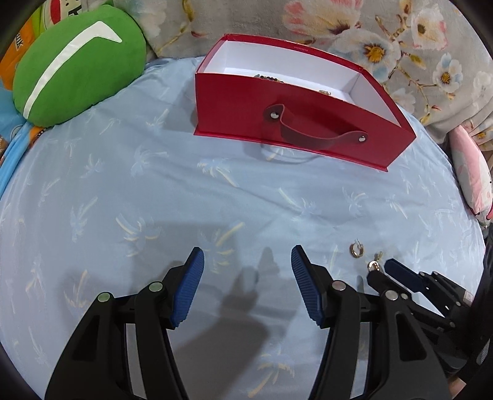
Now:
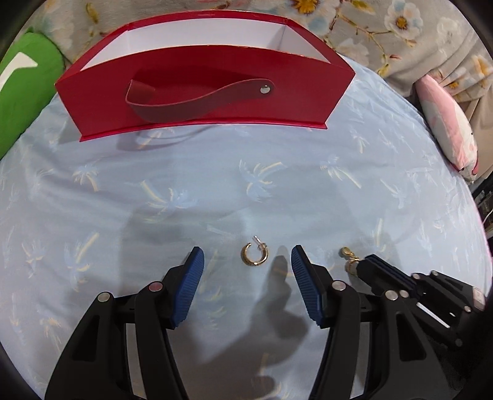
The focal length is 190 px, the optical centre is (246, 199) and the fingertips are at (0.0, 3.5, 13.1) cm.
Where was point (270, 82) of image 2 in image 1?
[367, 135]
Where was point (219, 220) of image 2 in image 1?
[337, 226]
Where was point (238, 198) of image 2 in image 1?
[345, 213]
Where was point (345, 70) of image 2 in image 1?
[410, 134]
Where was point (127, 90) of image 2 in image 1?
[278, 111]
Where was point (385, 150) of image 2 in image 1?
[422, 193]
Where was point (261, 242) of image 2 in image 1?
[360, 244]
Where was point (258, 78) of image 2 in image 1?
[361, 131]
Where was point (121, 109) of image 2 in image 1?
[248, 120]
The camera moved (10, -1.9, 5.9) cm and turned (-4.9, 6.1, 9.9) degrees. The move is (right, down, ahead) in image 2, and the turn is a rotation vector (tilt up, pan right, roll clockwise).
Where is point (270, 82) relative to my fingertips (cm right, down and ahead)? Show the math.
In image 1: (367, 135)
Lens distortion: too large to triangulate
Estimated depth ≈ 15.8 cm
Right of the camera ≈ 2.4 cm
Down from the camera ≈ -11.4 cm
From the fingertips = (right, down, depth) - fingertips = (2.4, -11.4, 15.8) - (0.0, 3.5, 13.1) = (2.4, -14.9, 2.7) cm
Between the fingers? no
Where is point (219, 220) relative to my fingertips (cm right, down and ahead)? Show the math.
In image 1: (337, 226)
Lens distortion: too large to triangulate
Estimated depth ≈ 14.0 cm
Right of the camera = (x - centre x) × depth / focal length = (219 - 246) × 14.0 / 190 = -2.0 cm
Down from the camera = (y - centre y) × depth / focal length = (220 - 199) × 14.0 / 190 = 1.5 cm
From the fingertips = (right, down, depth) - fingertips = (-2.0, 1.5, 14.0) - (0.0, 3.5, 13.1) = (-2.0, -2.0, 0.9) cm
Between the fingers? maybe
